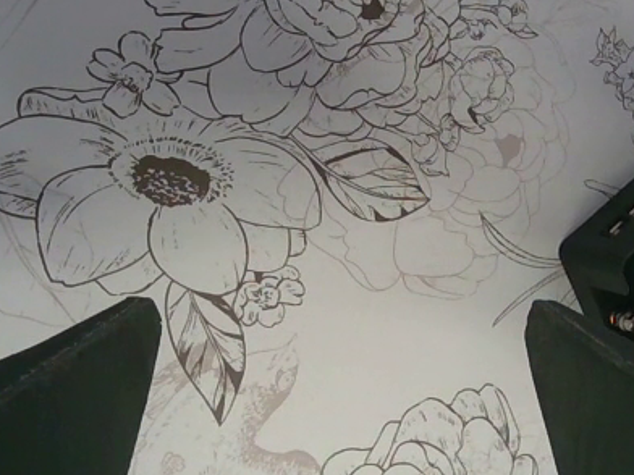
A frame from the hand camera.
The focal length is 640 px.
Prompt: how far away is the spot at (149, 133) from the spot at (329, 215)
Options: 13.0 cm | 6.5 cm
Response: 6.5 cm

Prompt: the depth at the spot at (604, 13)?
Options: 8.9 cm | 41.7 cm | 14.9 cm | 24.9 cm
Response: 24.9 cm

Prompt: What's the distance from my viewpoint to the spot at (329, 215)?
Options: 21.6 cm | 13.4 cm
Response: 21.6 cm

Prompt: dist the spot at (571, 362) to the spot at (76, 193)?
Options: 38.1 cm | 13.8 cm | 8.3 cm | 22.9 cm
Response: 13.8 cm

